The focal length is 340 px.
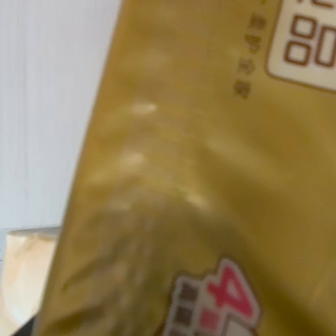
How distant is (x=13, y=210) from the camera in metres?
0.177

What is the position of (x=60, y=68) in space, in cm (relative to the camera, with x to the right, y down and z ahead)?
(-5.0, -4.6, 17.0)

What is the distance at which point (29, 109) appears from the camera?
0.575 ft

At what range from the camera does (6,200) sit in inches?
7.03

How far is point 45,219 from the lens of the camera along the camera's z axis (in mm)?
172

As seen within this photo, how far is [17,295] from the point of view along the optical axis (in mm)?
186

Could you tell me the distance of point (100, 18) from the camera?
163 millimetres

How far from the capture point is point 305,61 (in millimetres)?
57

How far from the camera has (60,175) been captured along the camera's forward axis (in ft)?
0.558

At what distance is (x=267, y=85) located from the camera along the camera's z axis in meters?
0.059
